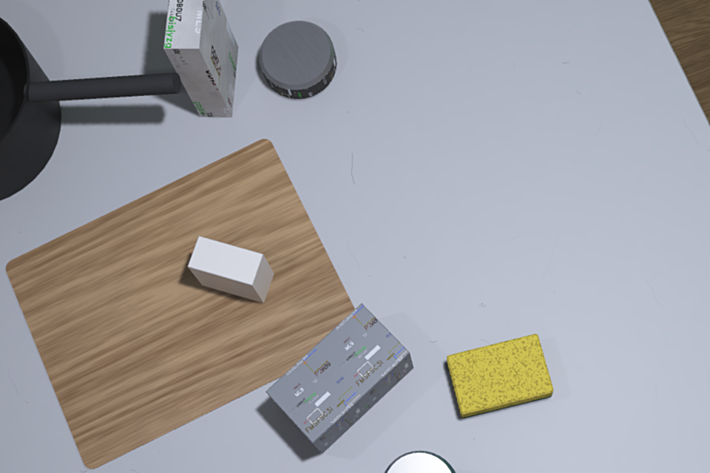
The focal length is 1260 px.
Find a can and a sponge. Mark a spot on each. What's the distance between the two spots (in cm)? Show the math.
Can: pixel (298, 60), depth ≈ 140.1 cm
Sponge: pixel (500, 375), depth ≈ 127.9 cm
Offset in the image plane ≈ 39.9 cm
Depth offset = 140.1 - 127.9 = 12.2 cm
Straight-line distance = √(offset in the image plane² + depth offset²) = √(39.9² + 12.2²) = 41.7 cm
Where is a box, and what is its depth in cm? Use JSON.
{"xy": [231, 269], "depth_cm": 129.1}
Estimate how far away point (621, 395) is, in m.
1.29
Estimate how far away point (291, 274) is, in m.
1.36
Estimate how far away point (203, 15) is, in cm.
127.2
